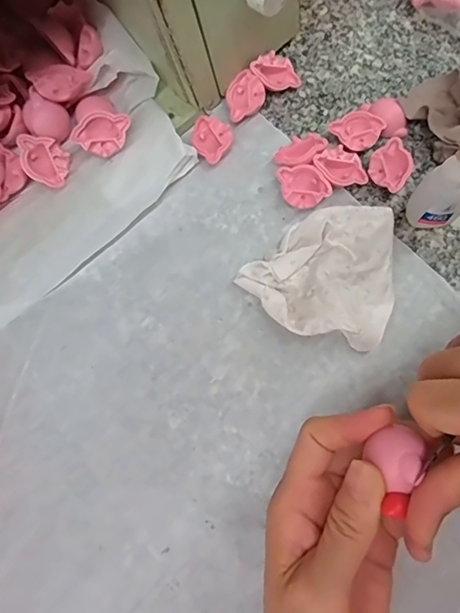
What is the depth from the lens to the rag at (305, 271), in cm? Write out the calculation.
Edge pixels: (234, 279), (392, 279)
Real span across the view ≈ 9.9 cm
Span in the image = 392 - 234 = 158 px
Focal length ≈ 480 px
Distance from the camera = focal length · real span / span in the image = 480 · 9.9 / 158 = 30.1 cm
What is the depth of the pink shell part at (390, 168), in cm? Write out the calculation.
Edge pixels: (401, 139), (375, 184)
Real span across the view ≈ 3.6 cm
Span in the image = √((401 - 375)² + (184 - 139)²) = 52 px
Distance from the camera = focal length · real span / span in the image = 480 · 3.6 / 52 = 33.2 cm
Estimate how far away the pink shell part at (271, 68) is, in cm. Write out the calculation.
Edge pixels: (266, 53), (294, 89)
Real span across the view ≈ 3.4 cm
Span in the image = √((294 - 266)² + (89 - 53)²) = 46 px
Distance from the camera = focal length · real span / span in the image = 480 · 3.4 / 46 = 35.5 cm
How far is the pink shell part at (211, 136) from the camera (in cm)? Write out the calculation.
Edge pixels: (220, 120), (200, 156)
Real span across the view ≈ 2.9 cm
Span in the image = √((220 - 200)² + (156 - 120)²) = 41 px
Distance from the camera = focal length · real span / span in the image = 480 · 2.9 / 41 = 34.0 cm
